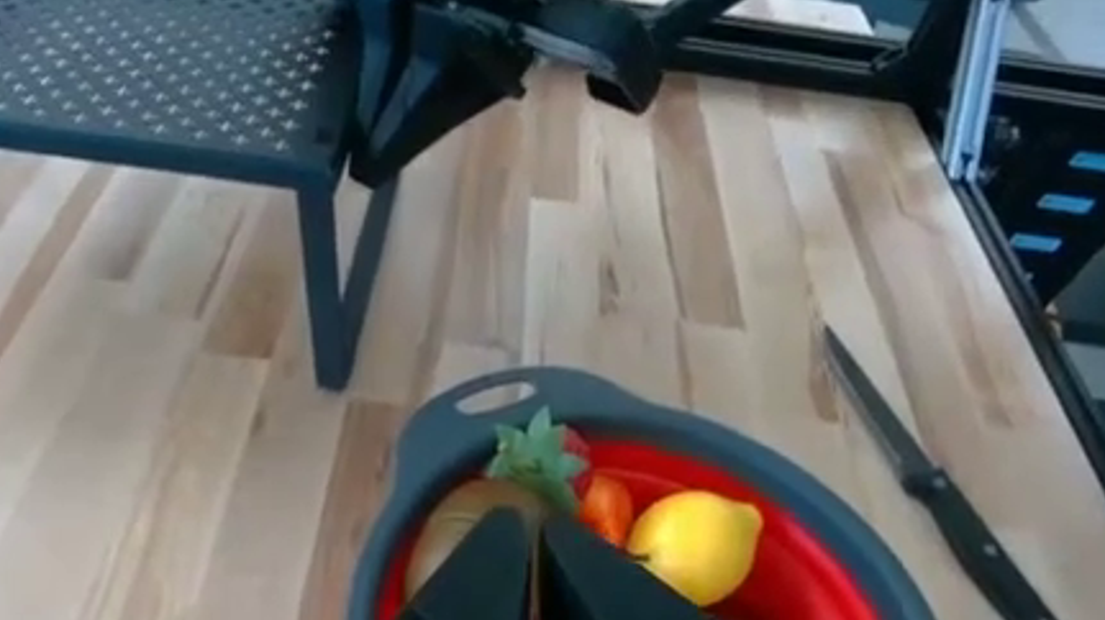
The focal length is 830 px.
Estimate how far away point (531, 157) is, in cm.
58.3
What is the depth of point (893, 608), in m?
0.290
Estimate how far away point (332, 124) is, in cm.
34.1
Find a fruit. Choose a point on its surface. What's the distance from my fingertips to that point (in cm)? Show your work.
Where the fingertips would meet: at (534, 563), depth ≈ 11.0 cm
Fruit: at (693, 539), depth ≈ 30.7 cm
Ahead = object depth - fingertip depth = 30.7 - 11.0 = 19.7 cm
Right of the fingertips ≈ 7.7 cm
Down from the fingertips ≈ 2.6 cm
Total distance = √(ahead² + right² + down²) = √(19.7² + 7.7² + 2.6²) = 21.3 cm
